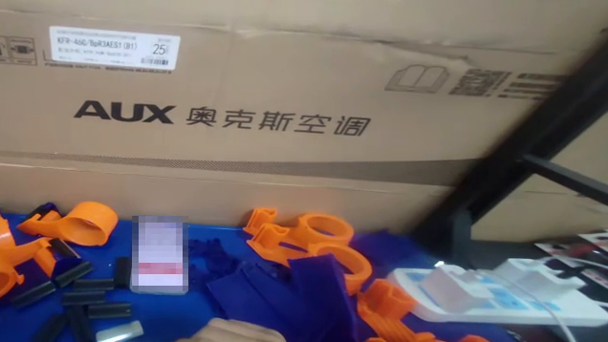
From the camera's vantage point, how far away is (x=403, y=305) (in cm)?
49.2

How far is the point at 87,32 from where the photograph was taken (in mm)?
252

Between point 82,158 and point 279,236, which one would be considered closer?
point 82,158

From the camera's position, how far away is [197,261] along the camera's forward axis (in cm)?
45.7

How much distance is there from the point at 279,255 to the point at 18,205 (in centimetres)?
43.8

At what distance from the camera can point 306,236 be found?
22.01 inches

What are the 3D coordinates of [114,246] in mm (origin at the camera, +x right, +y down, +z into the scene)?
(-267, 162, 415)

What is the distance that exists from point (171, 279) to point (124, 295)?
67 millimetres

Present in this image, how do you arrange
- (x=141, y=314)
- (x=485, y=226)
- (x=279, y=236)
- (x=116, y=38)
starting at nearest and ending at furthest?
1. (x=116, y=38)
2. (x=141, y=314)
3. (x=279, y=236)
4. (x=485, y=226)

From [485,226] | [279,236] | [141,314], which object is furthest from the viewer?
[485,226]

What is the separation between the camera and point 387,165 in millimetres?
563

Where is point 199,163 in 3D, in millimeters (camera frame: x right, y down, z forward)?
(-143, -11, 453)

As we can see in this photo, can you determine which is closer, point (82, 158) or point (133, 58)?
point (133, 58)

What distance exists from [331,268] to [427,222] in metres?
0.29

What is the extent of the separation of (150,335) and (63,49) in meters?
0.45

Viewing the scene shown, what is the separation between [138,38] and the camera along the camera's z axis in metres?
0.28

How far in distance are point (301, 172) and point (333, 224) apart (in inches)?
5.25

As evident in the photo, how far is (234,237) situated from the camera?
524 mm

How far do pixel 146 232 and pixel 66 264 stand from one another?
0.13 metres

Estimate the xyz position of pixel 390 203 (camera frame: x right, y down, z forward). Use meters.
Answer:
(0.122, 0.066, 0.637)

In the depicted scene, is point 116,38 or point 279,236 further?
point 279,236

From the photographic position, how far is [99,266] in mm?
381

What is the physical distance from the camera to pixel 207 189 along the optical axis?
0.50m
